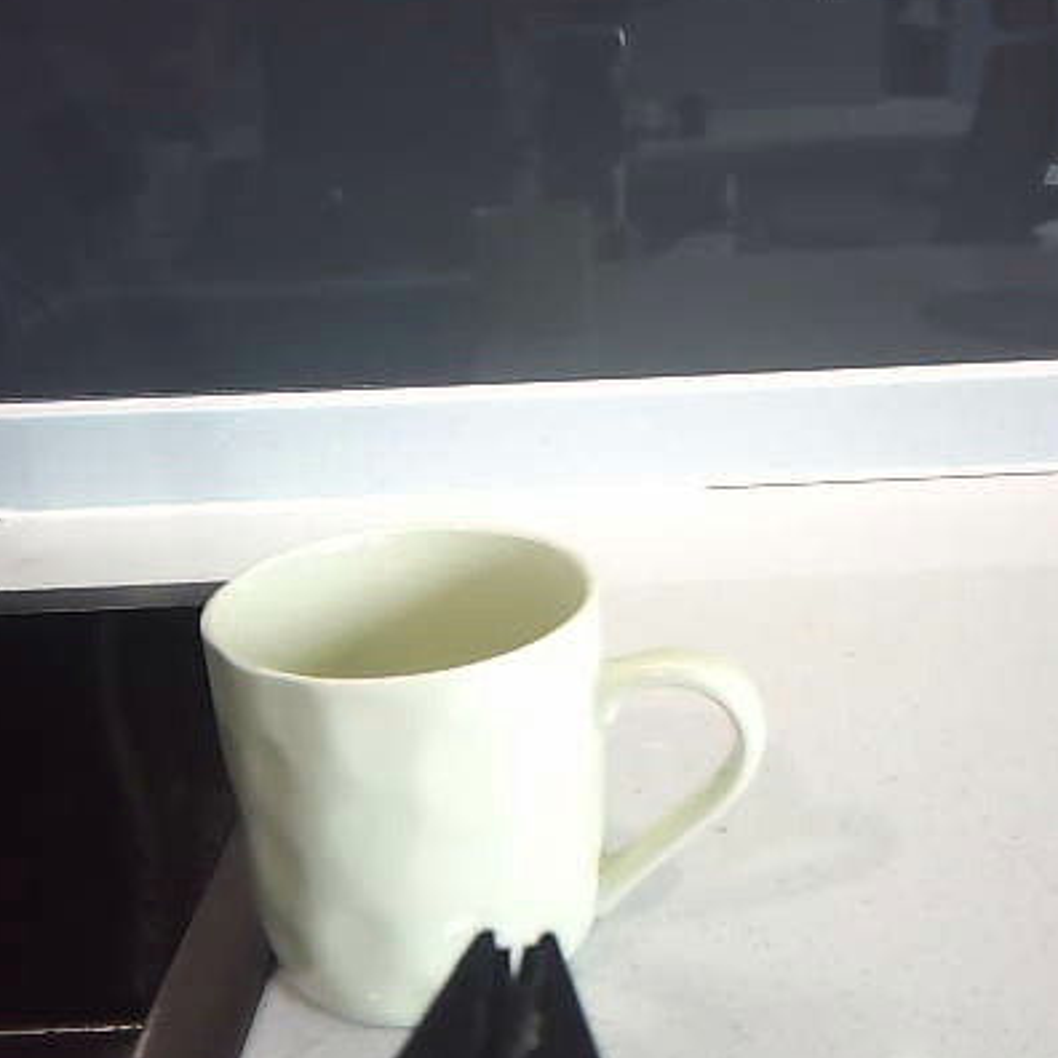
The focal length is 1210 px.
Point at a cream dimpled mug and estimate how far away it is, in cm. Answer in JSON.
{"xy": [407, 770], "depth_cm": 25.8}
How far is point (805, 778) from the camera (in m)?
0.368
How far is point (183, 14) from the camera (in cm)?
56.3
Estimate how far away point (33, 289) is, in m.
0.602
